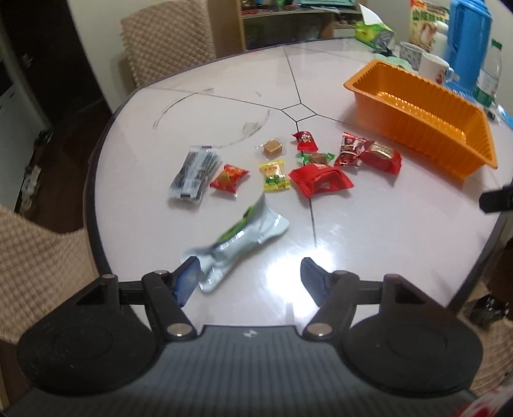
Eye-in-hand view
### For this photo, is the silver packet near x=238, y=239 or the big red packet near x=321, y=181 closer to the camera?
silver packet

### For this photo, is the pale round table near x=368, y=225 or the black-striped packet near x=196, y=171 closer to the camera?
pale round table

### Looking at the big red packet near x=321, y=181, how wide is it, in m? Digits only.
0.036

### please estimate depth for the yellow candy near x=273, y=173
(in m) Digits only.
0.291

